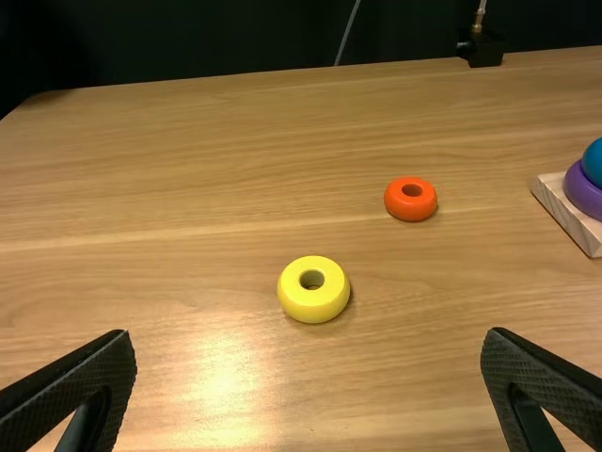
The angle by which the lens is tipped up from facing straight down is 47°.
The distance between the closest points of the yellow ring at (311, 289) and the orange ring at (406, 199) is 3.1 inches.
